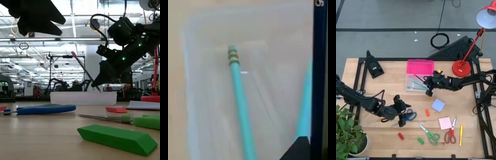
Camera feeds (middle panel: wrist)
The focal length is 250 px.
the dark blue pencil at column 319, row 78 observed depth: 7.5 centimetres
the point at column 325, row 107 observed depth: 7.7 centimetres
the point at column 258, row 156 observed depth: 16.2 centimetres
